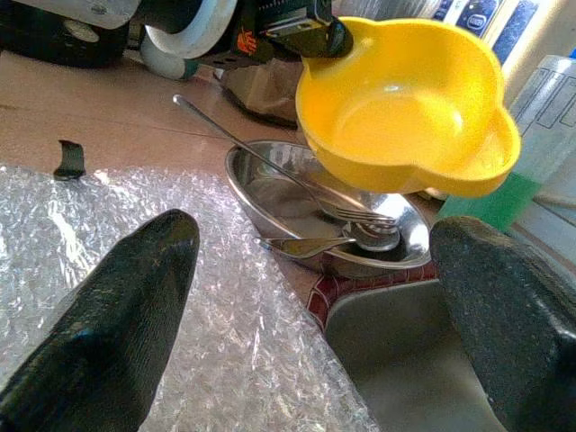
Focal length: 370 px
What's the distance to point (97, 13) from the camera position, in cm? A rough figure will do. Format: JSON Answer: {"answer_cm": 15}
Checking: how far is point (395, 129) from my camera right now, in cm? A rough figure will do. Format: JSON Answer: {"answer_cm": 23}
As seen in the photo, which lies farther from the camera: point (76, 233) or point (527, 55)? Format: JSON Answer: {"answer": "point (527, 55)"}
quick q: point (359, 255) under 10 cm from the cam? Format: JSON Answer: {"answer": false}
